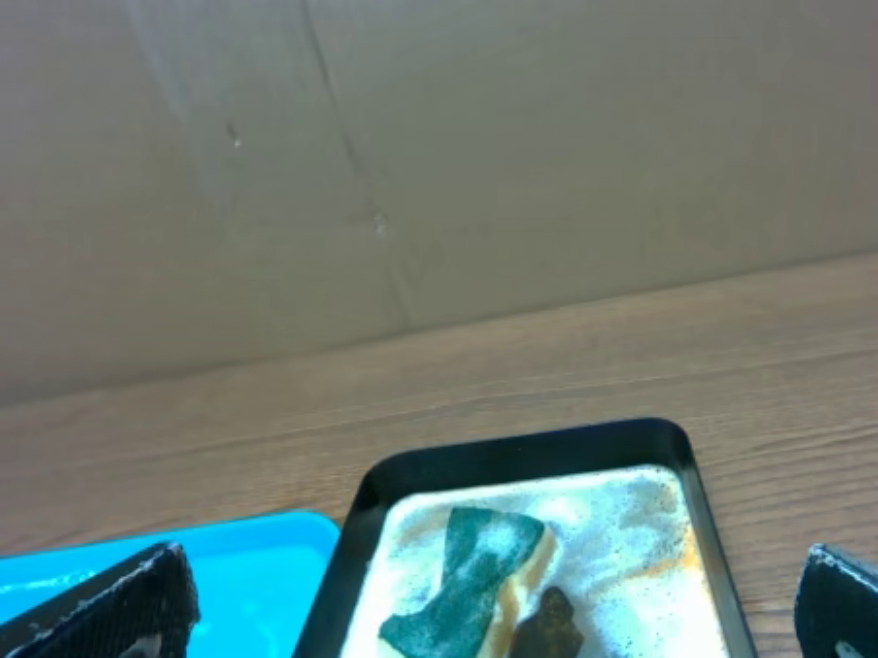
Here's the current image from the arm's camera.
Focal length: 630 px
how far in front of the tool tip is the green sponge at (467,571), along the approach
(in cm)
15.2
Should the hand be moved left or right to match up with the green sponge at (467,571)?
left
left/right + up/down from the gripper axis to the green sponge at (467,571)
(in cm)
1.2 to the left and 14.6 down
